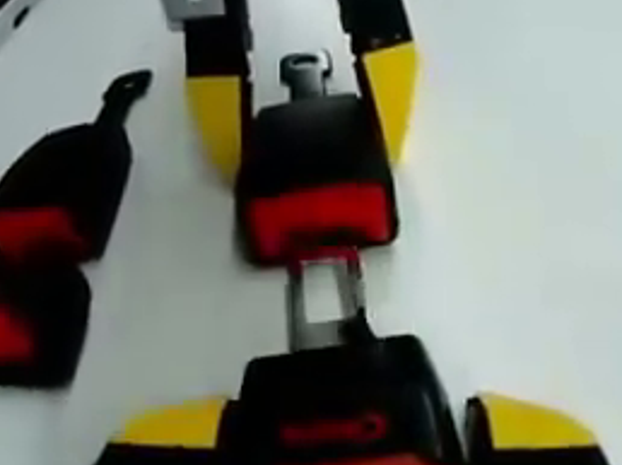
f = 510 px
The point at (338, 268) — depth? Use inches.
about 6.4 in
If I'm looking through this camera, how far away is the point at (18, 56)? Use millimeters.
about 378 mm
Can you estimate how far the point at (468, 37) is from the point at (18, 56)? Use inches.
about 14.6 in
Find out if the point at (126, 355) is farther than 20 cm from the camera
no
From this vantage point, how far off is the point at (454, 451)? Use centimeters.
about 10.0 cm
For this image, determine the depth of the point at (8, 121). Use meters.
about 0.289 m
